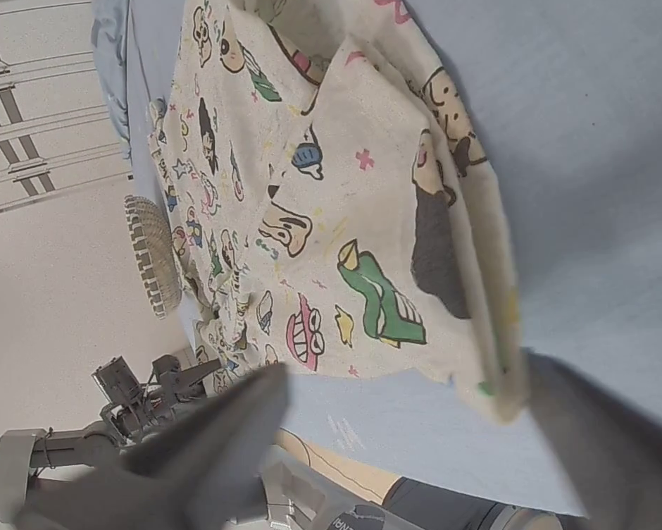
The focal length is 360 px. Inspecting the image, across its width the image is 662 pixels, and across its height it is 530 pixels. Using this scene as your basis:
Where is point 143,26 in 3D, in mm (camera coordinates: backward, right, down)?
(-529, -350, -393)

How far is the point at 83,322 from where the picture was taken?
8.436 feet

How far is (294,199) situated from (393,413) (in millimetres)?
131

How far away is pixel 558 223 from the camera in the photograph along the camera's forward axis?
3.33 inches

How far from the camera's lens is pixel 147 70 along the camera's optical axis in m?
0.566

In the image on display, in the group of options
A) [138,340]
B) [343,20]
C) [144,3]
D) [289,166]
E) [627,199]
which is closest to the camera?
[627,199]

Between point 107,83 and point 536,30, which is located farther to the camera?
point 107,83

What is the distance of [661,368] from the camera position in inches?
2.84

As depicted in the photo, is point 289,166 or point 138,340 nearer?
point 289,166

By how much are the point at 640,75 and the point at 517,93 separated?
0.032 m

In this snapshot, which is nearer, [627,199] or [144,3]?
[627,199]

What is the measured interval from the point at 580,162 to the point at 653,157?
0.018 metres

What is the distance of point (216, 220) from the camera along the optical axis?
374mm

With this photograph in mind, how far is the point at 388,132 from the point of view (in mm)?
112

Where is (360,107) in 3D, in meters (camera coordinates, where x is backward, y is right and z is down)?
(-0.116, 0.009, -0.053)

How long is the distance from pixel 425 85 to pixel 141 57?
2.335 feet

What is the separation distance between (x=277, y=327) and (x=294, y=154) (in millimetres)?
150

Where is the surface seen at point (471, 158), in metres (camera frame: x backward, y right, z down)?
(-0.097, 0.040, -0.030)

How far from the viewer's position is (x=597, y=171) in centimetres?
7.0

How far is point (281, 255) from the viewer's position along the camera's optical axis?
8.69 inches

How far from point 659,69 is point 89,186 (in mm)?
2993

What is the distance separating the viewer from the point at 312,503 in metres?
0.456

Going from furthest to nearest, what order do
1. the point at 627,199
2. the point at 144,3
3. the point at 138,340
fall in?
the point at 138,340
the point at 144,3
the point at 627,199
